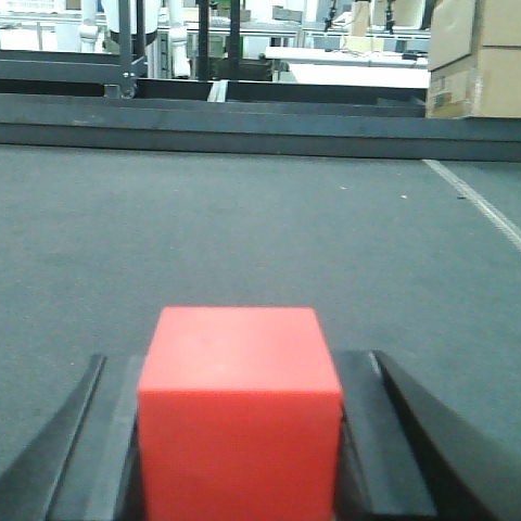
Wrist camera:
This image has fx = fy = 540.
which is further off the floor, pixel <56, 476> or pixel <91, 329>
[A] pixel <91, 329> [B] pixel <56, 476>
B
